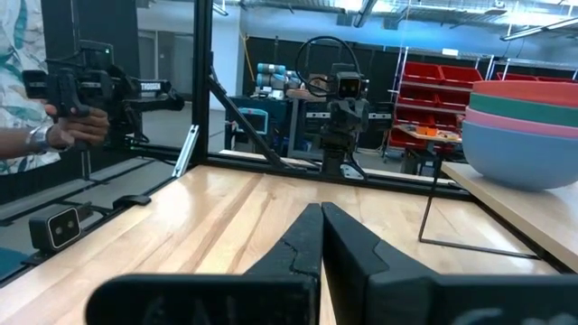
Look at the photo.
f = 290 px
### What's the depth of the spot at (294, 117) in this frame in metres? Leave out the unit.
2.64

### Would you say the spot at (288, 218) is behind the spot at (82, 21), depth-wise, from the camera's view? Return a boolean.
False

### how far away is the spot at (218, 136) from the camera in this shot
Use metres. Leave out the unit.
3.20

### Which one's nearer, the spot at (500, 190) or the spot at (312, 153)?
spot at (500, 190)

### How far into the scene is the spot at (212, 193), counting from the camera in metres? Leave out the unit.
0.60

